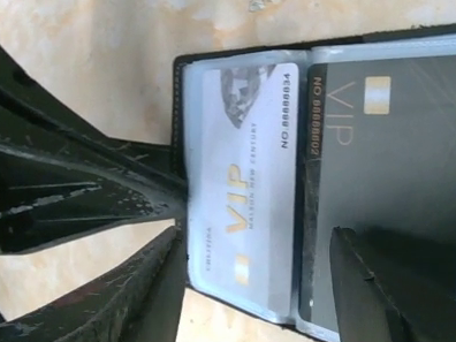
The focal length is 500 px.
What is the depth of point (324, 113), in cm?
16.2
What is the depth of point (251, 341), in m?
0.206
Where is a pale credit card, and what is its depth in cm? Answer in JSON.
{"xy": [241, 99], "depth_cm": 18.7}
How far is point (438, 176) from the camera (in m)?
0.135
